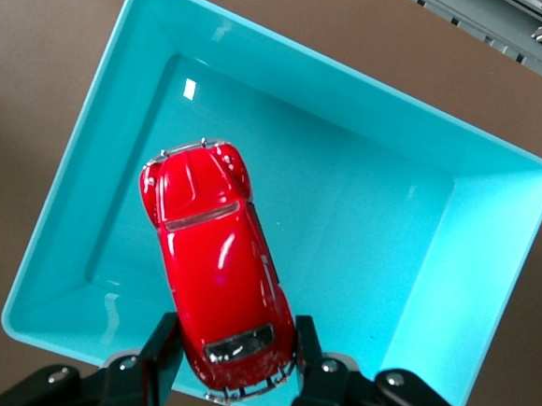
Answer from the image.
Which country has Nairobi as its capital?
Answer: Nairobi is the capital of Kenya.
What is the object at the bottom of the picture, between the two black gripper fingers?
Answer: It is a shiny red toy car.
I need to know: is the red beetle toy at (217, 267) nearer the camera than the open blue box at (481, 286) is?
Answer: Yes.
the depth at the spot at pixel (135, 322)?
Answer: 28.9 centimetres.
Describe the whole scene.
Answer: A black gripper reaches in from the bottom edge, with a shiny red toy car between its fingers. Behind the car is an empty-looking turquoise bin resting on a brown surface. Part of a grey object shows in the top right corner.
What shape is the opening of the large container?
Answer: Rectangular with rounded corners
